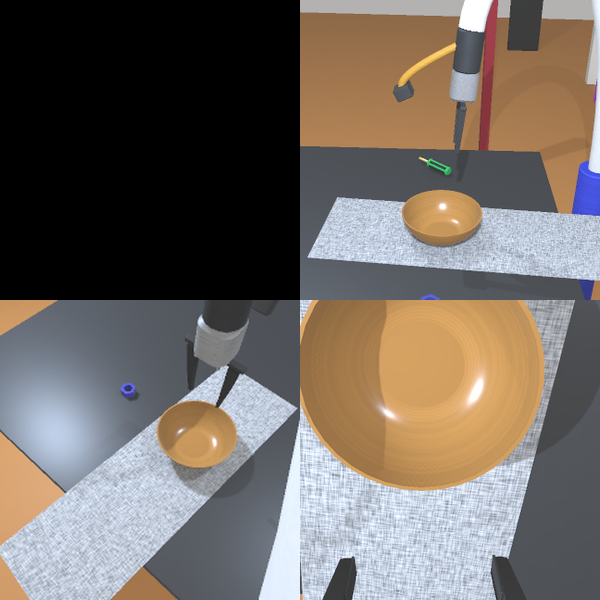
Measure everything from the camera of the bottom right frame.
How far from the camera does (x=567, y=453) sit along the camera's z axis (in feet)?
1.083

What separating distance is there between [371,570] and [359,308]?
0.260 m

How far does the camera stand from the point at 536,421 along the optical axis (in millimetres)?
316

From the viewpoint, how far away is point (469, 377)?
294mm

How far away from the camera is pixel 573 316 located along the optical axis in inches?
11.08

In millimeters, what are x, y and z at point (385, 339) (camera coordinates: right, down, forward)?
(-49, -84, 281)

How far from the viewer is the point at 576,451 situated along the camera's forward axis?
330 millimetres

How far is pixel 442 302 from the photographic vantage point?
0.266m

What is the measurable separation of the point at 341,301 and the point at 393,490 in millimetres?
171

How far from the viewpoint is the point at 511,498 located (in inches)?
13.73

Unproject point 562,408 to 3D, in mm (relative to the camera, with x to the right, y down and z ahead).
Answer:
(91, -33, 312)

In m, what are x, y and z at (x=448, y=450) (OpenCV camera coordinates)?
(-0.002, 0.000, 0.299)

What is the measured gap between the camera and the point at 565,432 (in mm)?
322

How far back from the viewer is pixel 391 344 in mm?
283

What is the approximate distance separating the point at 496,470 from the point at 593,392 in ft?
0.329
